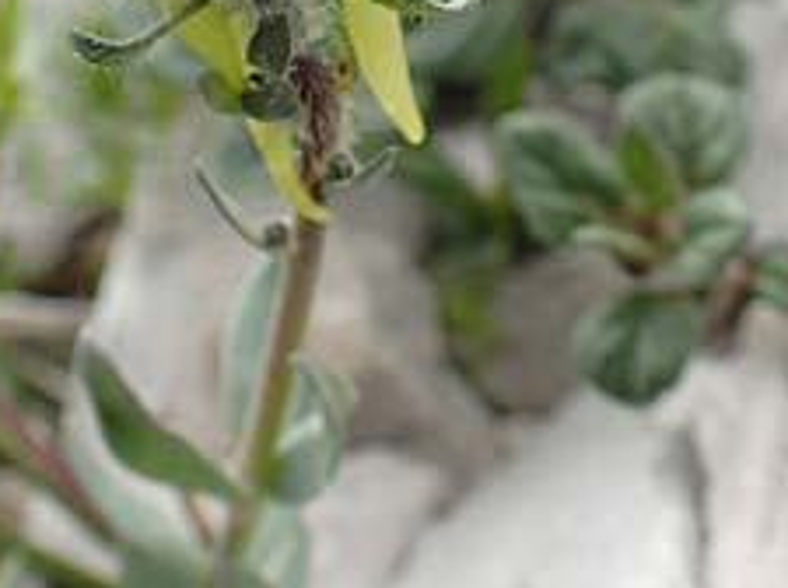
Question: Give me the range from the camera to the grey-green leaf at [148, 435]. Don't use digits.
Answer: Twenty-one centimetres

